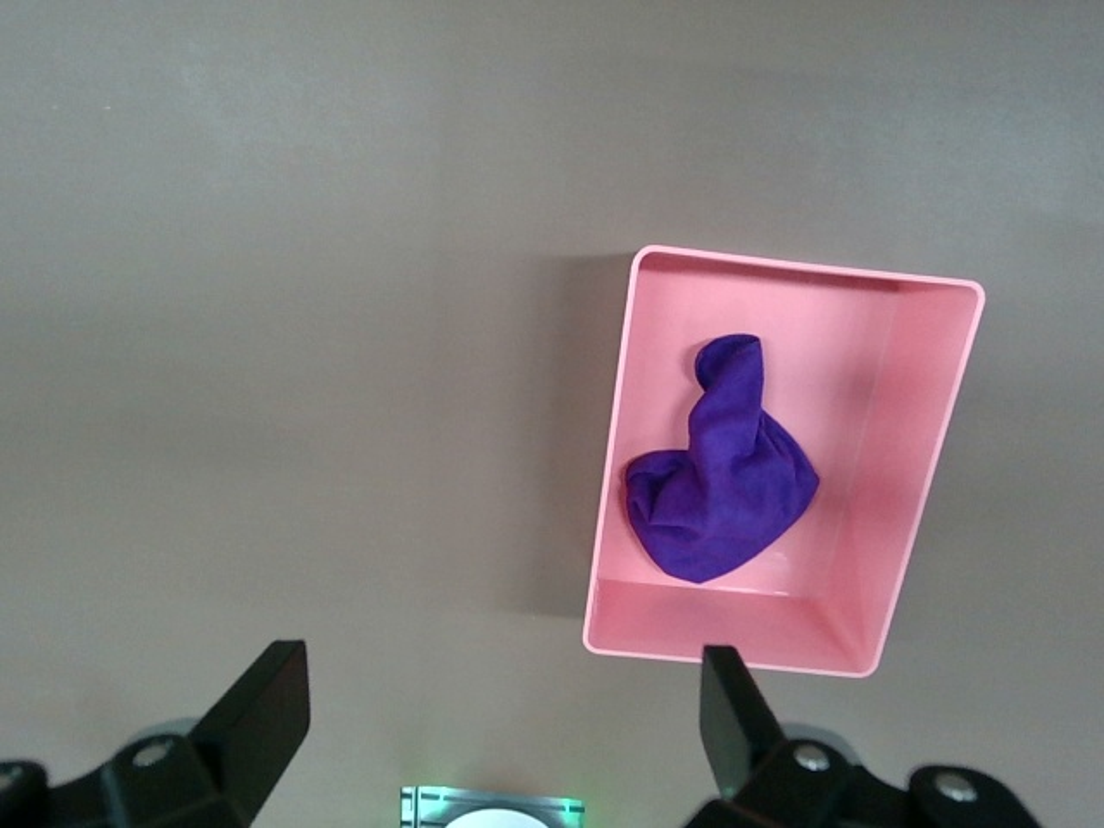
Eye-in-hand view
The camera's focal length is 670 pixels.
Operator: Can you tell whether the pink bin is broader than 500 millimetres?
A: Yes B: No
Robot: B
Operator: How far into the scene is the cloth, counting from the camera?
A: 563 millimetres B: 195 millimetres C: 115 millimetres D: 332 millimetres
Robot: A
